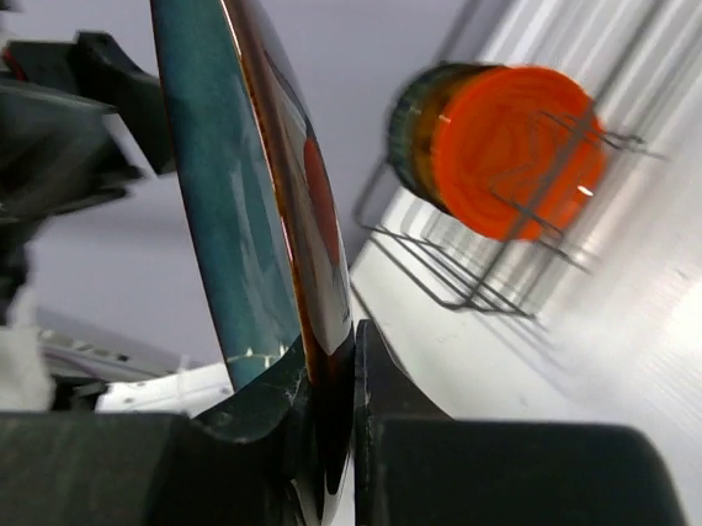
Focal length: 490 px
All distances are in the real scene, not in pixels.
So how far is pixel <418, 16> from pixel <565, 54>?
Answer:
About 0.236 m apart.
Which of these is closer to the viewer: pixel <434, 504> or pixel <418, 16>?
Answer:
Pixel <434, 504> is nearer.
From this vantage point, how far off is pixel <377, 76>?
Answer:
Somewhere near 0.700 m.
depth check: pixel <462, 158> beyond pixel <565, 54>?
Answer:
no
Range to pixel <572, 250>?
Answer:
0.429 m, roughly.
